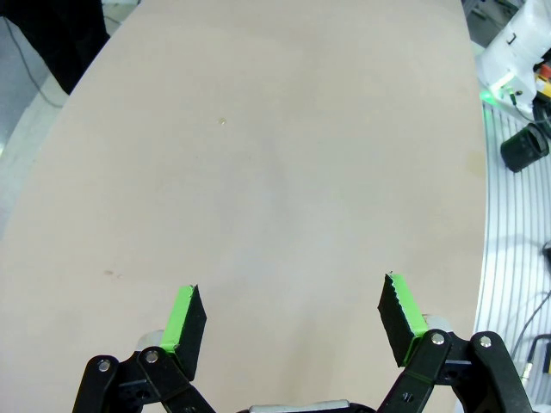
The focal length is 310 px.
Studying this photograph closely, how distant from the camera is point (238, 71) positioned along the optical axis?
398mm

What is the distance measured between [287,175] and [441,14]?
544 millimetres

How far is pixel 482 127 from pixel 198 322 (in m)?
0.50

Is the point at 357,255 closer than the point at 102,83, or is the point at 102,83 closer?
the point at 357,255

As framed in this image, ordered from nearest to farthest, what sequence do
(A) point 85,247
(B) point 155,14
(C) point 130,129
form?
1. (A) point 85,247
2. (C) point 130,129
3. (B) point 155,14

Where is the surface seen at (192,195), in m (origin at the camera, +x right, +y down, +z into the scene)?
(-0.092, -0.017, 0.338)

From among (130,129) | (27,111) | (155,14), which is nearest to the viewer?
(130,129)

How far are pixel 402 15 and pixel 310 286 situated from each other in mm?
533

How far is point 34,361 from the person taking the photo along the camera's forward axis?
25.6 cm

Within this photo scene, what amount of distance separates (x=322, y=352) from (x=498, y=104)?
29.73 inches

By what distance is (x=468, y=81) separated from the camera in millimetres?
449

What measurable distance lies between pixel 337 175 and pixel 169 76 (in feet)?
0.87

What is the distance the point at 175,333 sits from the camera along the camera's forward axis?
10.5 centimetres

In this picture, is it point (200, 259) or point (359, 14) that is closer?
point (200, 259)

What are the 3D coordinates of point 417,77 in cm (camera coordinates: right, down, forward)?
(22.7, -21.2, 43.1)

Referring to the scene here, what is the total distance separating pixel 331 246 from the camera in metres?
0.33

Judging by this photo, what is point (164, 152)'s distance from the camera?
0.35 meters

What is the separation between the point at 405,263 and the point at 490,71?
25.71 inches

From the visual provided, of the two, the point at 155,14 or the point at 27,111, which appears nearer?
the point at 155,14

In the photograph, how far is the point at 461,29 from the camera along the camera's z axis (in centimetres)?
50.5

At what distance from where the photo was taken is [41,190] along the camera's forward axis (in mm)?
322

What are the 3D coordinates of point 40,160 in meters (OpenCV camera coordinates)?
(-0.318, -0.068, 0.333)

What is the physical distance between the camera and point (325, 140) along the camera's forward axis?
374 mm
